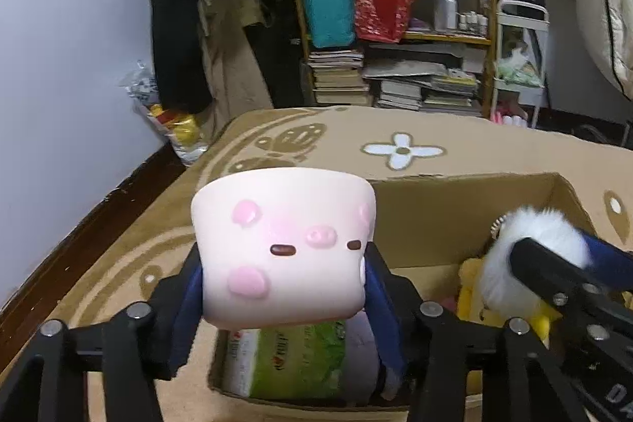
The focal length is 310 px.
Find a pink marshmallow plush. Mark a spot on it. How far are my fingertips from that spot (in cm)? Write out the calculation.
Where the fingertips would meet: pixel (283, 250), depth ≈ 13.1 cm
Pink marshmallow plush: pixel (281, 238), depth ≈ 9.9 cm
Ahead = object depth − fingertip depth = 9.9 − 13.1 = -3.2 cm
Right of the fingertips ≈ -0.1 cm
Down from the fingertips ≈ -1.2 cm
Straight-line distance = √(ahead² + right² + down²) = √((-3.2)² + (-0.1)² + (-1.2)²) = 3.4 cm
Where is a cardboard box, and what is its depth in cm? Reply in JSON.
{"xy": [434, 222], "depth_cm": 22.3}
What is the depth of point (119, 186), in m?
1.120
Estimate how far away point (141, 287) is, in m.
0.308
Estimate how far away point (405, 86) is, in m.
1.058
